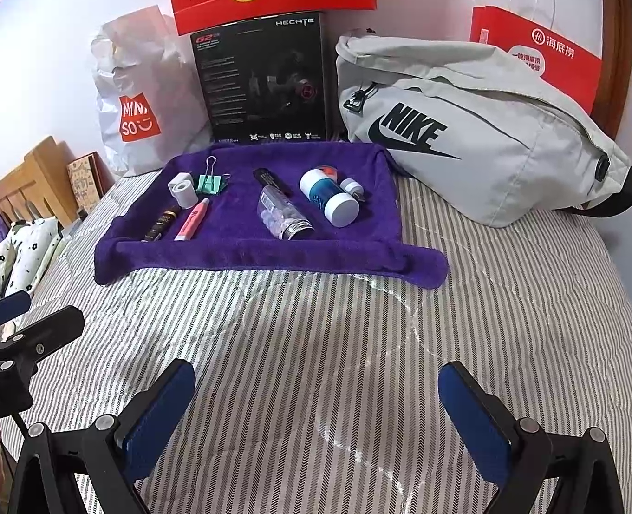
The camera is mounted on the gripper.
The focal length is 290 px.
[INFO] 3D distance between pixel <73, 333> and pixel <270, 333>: 16 cm.
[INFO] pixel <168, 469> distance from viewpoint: 15 cm.
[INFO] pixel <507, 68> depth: 22 cm.
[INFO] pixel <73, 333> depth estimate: 11 cm.
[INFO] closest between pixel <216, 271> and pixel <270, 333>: Pixel <270, 333>.
